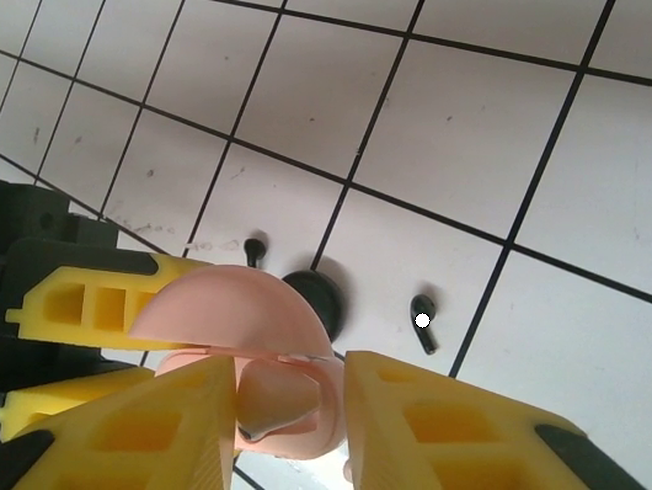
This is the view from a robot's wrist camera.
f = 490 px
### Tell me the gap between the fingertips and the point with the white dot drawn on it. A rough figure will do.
19 cm

